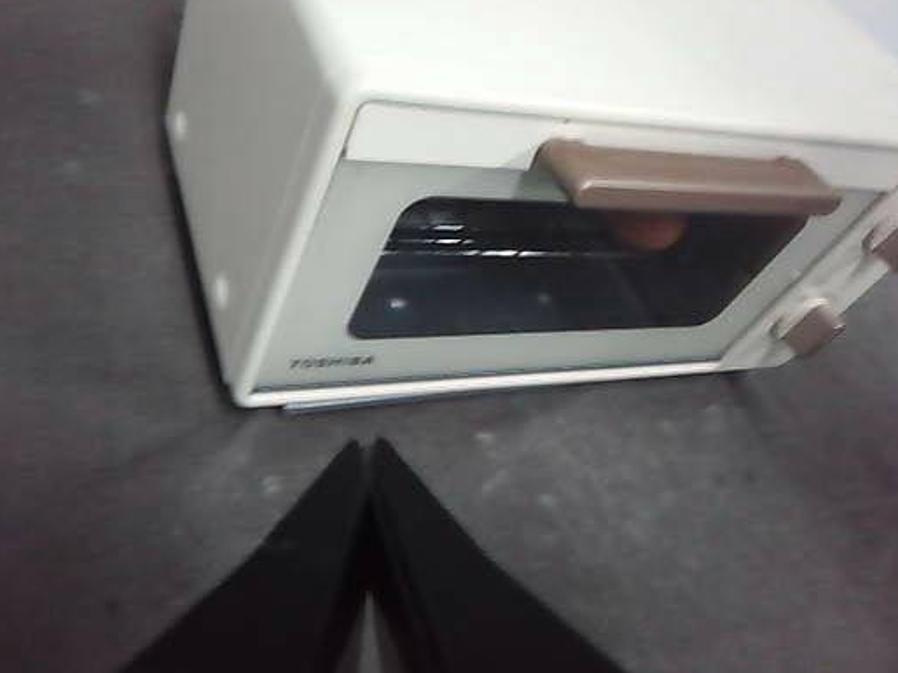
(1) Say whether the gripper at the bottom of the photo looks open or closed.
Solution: It looks closed.
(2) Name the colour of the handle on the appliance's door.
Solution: The door handle is brown.
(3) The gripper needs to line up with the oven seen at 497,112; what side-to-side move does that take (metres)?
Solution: 0.041 m right.
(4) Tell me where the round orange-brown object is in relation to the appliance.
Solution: Inside the toaster oven.
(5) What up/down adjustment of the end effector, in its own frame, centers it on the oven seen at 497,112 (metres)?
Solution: 0.028 m up.
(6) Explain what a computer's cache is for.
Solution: A cache keeps frequently used data close at hand so the computer can get to it faster.
